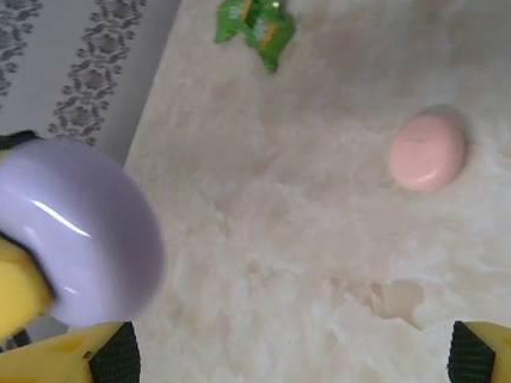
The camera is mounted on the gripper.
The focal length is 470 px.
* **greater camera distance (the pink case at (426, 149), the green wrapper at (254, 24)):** the green wrapper
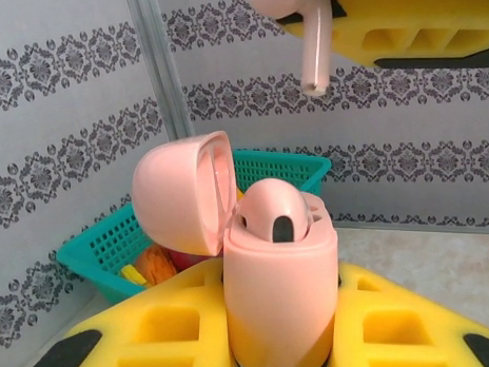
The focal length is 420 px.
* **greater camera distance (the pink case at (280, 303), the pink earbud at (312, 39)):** the pink earbud
